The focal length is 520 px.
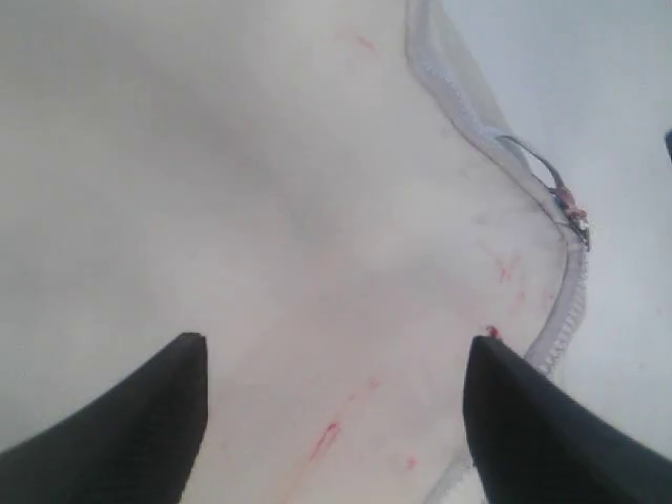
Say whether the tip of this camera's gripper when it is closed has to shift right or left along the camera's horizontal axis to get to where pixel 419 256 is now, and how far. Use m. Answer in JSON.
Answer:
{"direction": "right", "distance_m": 0.043}

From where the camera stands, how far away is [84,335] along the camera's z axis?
0.187 meters

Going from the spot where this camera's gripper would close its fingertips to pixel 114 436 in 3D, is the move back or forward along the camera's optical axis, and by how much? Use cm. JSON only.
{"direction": "back", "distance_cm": 4.6}

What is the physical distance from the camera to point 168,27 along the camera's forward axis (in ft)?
0.738

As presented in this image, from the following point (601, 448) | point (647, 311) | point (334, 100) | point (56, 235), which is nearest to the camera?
point (601, 448)

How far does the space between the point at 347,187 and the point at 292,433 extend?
0.378 ft

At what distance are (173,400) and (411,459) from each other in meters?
0.185

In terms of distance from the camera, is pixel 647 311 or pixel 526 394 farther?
pixel 647 311

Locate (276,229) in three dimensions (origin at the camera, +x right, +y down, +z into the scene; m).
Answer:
(-0.026, 0.000, 0.231)

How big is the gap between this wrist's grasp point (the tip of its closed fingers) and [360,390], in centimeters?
12.7

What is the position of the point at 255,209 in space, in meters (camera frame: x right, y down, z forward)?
(-0.035, -0.009, 0.228)

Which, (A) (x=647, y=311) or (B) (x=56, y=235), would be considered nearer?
(B) (x=56, y=235)

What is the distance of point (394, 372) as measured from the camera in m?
0.250

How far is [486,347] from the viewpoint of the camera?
11.0 centimetres

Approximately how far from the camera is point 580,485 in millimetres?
70

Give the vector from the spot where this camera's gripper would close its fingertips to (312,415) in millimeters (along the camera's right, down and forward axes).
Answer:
(-11, 49, 105)

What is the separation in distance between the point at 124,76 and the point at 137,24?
2.4cm

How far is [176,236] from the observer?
209mm

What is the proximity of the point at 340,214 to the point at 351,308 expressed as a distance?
0.148 ft

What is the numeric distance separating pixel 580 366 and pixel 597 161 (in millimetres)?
146

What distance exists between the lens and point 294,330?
0.228 metres

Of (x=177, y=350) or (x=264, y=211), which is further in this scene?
(x=264, y=211)

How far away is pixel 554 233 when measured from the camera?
0.331 m

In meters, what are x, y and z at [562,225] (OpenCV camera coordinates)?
(0.147, -0.002, 0.337)

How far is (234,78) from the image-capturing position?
236mm

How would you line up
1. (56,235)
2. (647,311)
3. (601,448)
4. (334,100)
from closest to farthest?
(601,448)
(56,235)
(334,100)
(647,311)

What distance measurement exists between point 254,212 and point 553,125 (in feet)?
0.750
